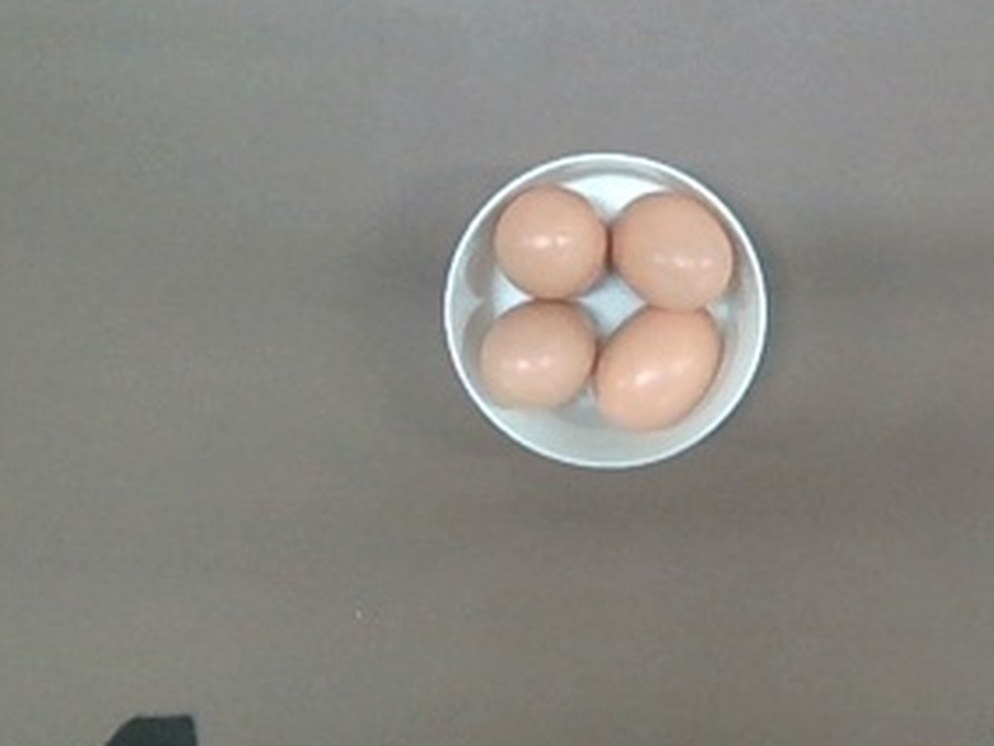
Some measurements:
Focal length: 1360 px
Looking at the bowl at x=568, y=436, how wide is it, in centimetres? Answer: 12.0
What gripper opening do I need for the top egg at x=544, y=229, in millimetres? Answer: 41
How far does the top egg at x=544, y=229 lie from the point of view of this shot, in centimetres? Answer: 49.3
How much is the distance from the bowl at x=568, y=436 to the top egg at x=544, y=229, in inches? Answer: 3.2
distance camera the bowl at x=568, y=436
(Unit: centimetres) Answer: 51.8
